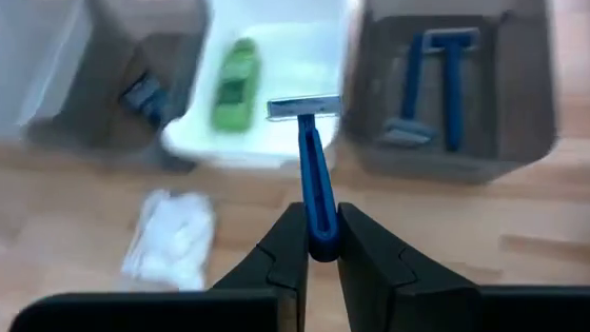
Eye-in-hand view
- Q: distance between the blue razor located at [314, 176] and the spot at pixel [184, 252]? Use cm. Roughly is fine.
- ~22 centimetres
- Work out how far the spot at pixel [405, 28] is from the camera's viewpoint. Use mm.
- ~352 millimetres
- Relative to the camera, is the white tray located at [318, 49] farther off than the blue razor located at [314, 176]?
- Yes
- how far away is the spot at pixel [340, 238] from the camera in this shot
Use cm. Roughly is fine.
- ~10 centimetres
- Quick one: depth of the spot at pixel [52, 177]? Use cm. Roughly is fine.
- ~39 centimetres
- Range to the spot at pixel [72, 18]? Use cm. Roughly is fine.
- ~34 centimetres
